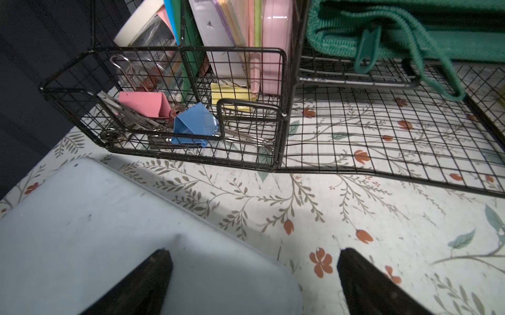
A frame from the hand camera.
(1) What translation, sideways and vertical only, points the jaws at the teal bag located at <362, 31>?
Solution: right by 5.9 centimeters / up by 10.2 centimeters
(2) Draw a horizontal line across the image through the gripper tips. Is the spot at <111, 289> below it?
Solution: yes
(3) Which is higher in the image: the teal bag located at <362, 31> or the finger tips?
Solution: the teal bag located at <362, 31>
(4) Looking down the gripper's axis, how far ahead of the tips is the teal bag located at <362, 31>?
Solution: roughly 5.0 centimeters
